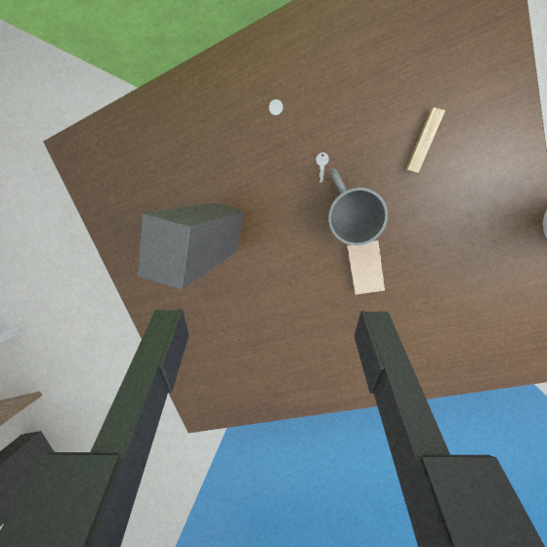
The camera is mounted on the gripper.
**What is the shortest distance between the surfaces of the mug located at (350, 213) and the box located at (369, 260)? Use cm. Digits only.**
0.9

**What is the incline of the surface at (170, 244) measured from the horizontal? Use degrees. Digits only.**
0

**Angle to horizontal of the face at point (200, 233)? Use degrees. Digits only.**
90

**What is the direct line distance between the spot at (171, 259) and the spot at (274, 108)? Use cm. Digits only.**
28.2

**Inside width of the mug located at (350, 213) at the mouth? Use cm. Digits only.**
7.0

